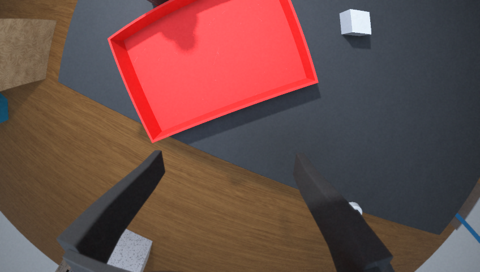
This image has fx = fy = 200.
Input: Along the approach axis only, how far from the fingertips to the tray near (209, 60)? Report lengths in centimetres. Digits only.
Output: 22.2
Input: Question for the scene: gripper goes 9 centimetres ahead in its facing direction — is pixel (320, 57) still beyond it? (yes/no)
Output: yes
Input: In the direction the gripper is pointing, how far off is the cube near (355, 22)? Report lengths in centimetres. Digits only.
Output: 18.5
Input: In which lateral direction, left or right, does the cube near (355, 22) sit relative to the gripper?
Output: right
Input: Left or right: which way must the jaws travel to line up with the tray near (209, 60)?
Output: left
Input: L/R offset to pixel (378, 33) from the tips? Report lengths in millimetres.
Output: 287 right
